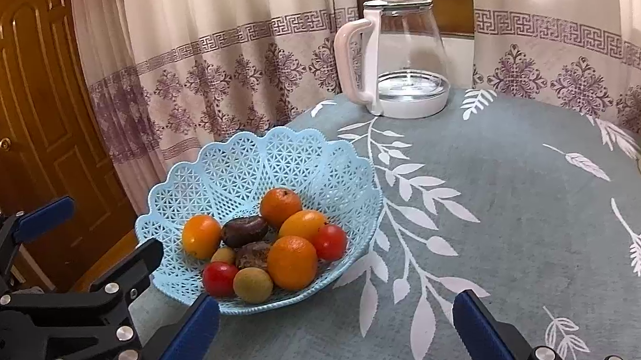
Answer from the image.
If the camera were centred on the orange near x=292, y=258 and should pan to centre the kettle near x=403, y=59, which pan direction would be an error, right or left? left
After a horizontal flip of the image, would the kettle sit on the left side of the orange near x=292, y=258? yes
Does `assert z(the kettle) >= z(the orange near x=292, y=258)` pass, with z the distance along the camera's optical axis? yes
Turn the image a quarter turn anticlockwise: which of the kettle or the orange near x=292, y=258 is then nearer the right-hand edge? the orange
Suppose a person claims the orange near x=292, y=258 is closer to the lens than the kettle. Is that person right or wrong? right
Which would hide a larger part of the camera image when carried close to the lens, the kettle or the orange near x=292, y=258? the kettle
